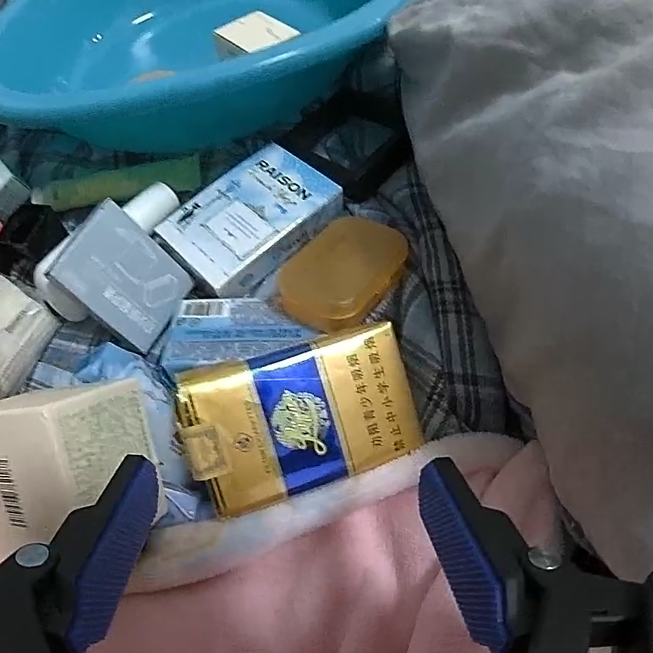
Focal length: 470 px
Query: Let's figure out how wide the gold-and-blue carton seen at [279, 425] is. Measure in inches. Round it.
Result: About 2in, judging by the image.
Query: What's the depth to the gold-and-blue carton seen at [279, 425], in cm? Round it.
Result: Around 16cm.
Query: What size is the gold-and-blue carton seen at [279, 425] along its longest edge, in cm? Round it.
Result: Best guess, 9cm.
